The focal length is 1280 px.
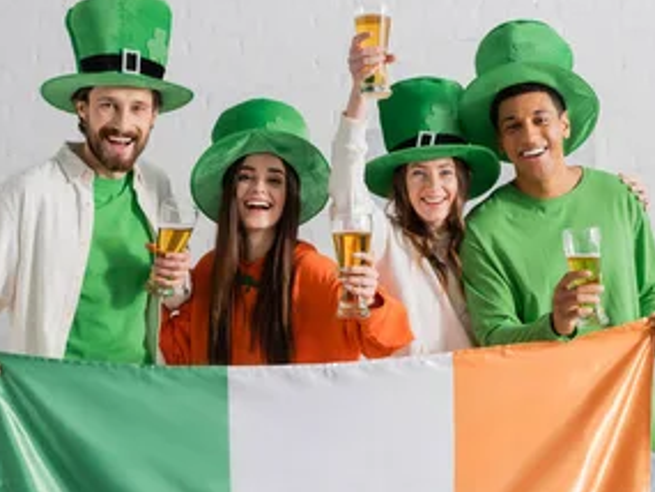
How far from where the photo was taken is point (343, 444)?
2426mm

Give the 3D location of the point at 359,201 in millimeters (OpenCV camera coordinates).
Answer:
(72, -100, 2862)

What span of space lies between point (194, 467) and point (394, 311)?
56 centimetres

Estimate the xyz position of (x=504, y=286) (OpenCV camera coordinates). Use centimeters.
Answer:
(39, 9, 282)

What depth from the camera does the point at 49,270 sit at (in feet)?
9.53

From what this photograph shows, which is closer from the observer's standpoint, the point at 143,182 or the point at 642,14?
the point at 143,182

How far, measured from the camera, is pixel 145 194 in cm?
308

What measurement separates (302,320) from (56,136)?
12.5ft

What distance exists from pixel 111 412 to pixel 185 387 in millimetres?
144

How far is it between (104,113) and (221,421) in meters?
0.89

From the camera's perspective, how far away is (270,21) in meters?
6.15

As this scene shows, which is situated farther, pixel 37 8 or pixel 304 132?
pixel 37 8

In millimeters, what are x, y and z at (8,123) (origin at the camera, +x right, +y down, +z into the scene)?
(-1583, -609, 6467)

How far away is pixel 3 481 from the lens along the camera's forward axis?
2406mm

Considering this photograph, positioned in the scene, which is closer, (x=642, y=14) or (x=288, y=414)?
(x=288, y=414)

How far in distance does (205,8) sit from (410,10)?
3.30ft

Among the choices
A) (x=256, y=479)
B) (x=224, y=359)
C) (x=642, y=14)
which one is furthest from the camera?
(x=642, y=14)

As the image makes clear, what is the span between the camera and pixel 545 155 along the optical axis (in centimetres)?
287

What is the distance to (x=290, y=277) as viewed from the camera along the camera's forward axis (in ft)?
9.34

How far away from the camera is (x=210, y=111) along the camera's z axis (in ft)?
20.3

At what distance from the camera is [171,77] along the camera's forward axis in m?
6.21

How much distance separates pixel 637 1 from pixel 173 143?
2275 mm

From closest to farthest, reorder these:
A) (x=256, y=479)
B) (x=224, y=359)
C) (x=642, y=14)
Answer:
(x=256, y=479) < (x=224, y=359) < (x=642, y=14)
